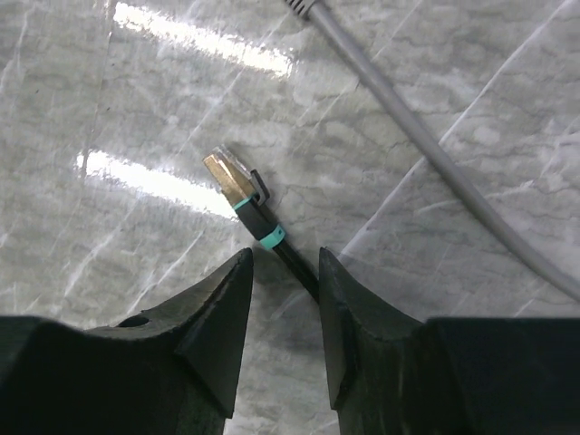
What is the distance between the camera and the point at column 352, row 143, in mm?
About 141 millimetres.
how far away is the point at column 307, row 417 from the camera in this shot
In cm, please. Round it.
About 17 centimetres.
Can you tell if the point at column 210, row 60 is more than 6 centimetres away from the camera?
Yes.
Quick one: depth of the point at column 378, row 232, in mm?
About 148 millimetres.
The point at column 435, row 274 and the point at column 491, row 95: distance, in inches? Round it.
About 3 inches.
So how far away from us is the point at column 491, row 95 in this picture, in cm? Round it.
About 13 centimetres.
